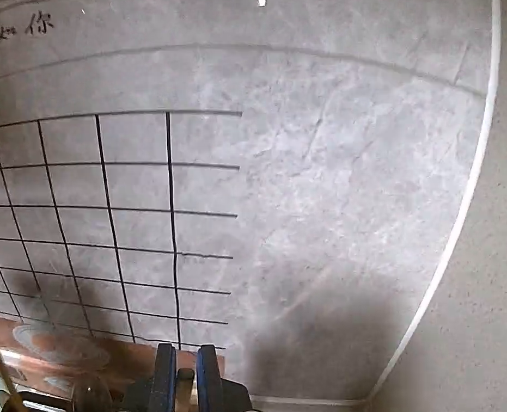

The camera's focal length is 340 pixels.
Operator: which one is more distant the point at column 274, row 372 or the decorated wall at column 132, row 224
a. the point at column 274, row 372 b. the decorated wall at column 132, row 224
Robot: a. the point at column 274, row 372
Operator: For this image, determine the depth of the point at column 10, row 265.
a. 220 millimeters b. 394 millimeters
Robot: a. 220 millimeters
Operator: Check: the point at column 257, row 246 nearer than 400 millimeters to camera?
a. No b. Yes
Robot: b. Yes
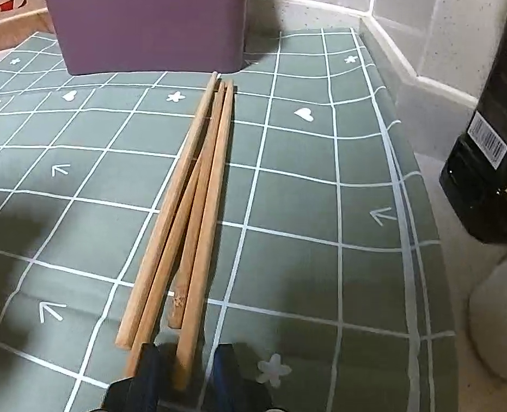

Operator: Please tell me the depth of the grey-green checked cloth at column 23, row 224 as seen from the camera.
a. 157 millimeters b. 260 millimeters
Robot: a. 157 millimeters
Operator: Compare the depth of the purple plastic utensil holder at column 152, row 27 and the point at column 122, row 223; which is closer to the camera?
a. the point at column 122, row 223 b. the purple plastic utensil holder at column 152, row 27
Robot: a. the point at column 122, row 223
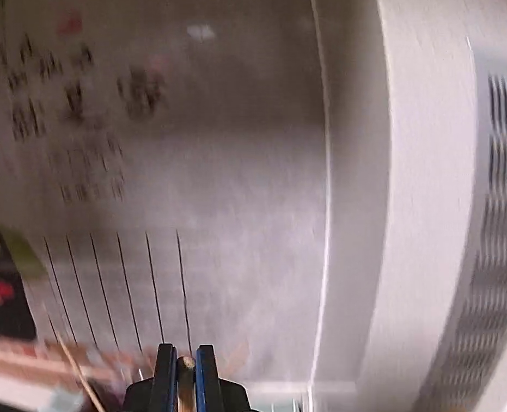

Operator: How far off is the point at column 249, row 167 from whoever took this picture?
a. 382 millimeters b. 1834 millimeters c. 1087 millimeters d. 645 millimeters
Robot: a. 382 millimeters
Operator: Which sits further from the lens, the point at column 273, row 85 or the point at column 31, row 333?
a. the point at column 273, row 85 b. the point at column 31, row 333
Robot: b. the point at column 31, row 333
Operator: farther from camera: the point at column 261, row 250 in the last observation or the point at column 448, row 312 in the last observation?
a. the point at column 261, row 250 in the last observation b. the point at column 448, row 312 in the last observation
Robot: a. the point at column 261, row 250 in the last observation
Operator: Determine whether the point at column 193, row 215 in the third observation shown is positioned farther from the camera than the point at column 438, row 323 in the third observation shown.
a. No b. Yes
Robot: b. Yes
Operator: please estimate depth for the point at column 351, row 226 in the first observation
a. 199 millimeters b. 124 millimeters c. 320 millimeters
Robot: a. 199 millimeters
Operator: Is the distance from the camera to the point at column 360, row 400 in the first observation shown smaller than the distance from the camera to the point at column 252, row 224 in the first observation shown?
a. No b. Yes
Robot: a. No
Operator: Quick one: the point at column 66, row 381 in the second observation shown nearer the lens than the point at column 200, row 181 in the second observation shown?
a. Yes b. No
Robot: a. Yes
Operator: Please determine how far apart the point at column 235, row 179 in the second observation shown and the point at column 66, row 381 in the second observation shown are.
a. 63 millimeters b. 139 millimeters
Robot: b. 139 millimeters
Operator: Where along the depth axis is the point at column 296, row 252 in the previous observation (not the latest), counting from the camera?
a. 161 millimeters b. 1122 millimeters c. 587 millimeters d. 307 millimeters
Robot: a. 161 millimeters
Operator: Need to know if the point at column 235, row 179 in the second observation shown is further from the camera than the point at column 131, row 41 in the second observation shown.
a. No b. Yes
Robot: a. No
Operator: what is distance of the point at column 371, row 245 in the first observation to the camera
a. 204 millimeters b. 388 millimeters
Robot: a. 204 millimeters
